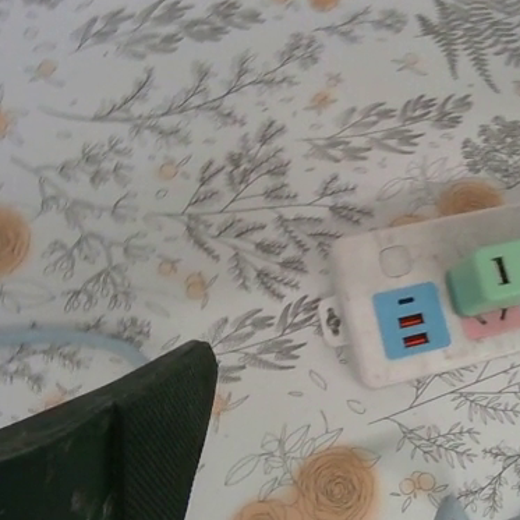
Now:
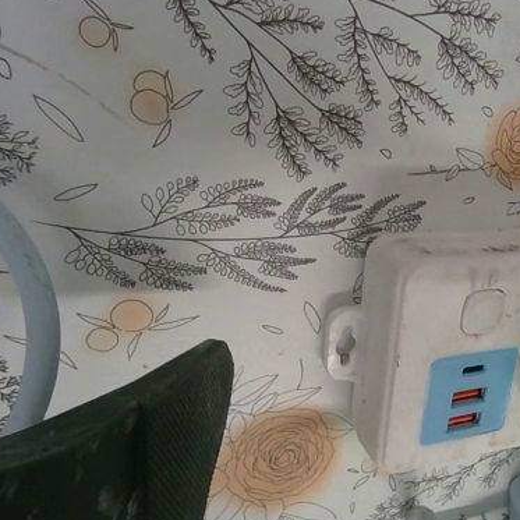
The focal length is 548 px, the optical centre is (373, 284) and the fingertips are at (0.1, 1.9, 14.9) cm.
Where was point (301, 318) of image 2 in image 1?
[311, 382]
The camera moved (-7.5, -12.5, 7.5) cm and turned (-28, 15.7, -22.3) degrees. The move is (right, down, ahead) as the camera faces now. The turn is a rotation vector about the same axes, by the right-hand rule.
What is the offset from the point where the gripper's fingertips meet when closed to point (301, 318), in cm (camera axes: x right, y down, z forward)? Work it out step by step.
In image 1: (311, 382)
Lens distortion: small
Corrected for the turn = (311, 382) rotated by (28, -15.7, 22.3) degrees = (163, 41)
Parallax in y = 41 − 318 = -277 px
Pixels from centre = 41 − 284 = -243 px
Depth = (focal length × move down − pixels from centre × move ahead) ÷ parallax = (548 × (-12.5) − (-243) × 7.5) ÷ (-277) = (-6850 − (-1822.5)) ÷ (-277) = -5027.5 ÷ (-277) = 18.1 cm
Right of the camera = (x − centre x) × depth ÷ focal length = (301 − 373) × 18.1 ÷ 548 = -2.4 cm
Down from the camera = (y − centre y) × depth ÷ focal length = (318 − 284) × 18.1 ÷ 548 = 1.1 cm
From the fingertips = (right, down, depth) − fingertips = (-2.4, 1.1, 18.1) − (0.1, 1.9, 14.9) = (-2.5, -0.8, 3.2) cm
Would closing now pinch that exact spot? no
